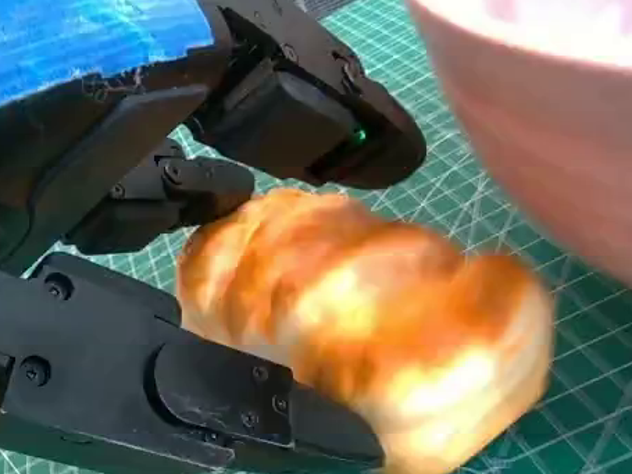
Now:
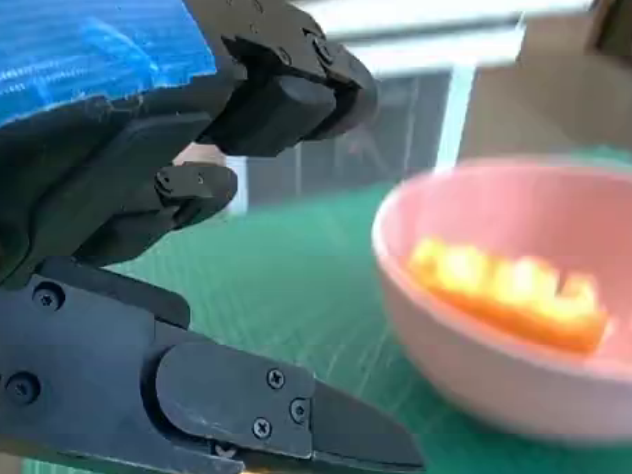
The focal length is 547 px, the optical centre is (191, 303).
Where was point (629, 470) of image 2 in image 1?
out of view
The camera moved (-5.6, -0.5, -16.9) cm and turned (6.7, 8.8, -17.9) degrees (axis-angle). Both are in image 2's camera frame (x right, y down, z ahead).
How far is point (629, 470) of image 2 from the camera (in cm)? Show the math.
In image 1: out of view, so can't triangulate
Depth by eye ≈ 26.8 cm
